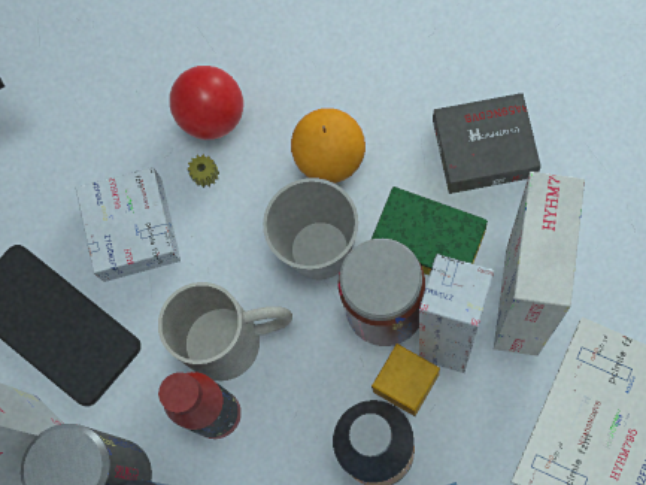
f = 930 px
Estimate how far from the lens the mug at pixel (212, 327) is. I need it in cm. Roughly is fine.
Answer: roughly 84 centimetres
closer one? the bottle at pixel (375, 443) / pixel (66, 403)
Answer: the bottle at pixel (375, 443)
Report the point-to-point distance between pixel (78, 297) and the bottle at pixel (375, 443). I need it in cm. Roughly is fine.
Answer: roughly 34 centimetres
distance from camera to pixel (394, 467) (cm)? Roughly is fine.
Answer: roughly 69 centimetres
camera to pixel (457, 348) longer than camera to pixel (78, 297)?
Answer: no
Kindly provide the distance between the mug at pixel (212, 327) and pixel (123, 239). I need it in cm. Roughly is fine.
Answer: roughly 11 centimetres
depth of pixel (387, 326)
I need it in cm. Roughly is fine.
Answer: roughly 74 centimetres
